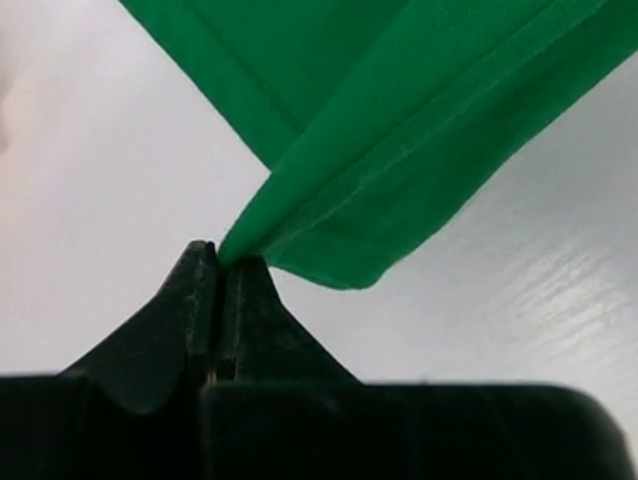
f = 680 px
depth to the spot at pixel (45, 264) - 12.0 in
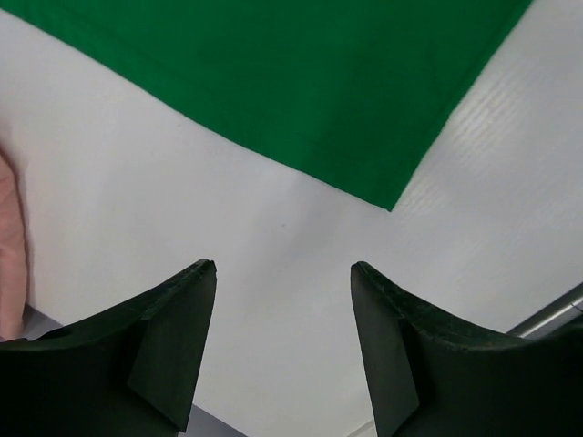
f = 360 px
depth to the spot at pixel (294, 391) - 12.8 in
